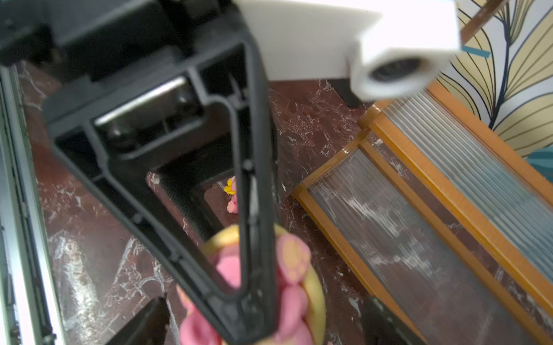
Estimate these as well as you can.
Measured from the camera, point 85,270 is 9in away.
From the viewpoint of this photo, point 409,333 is 3in away.
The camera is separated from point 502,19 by 17in.
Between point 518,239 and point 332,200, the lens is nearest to point 518,239.
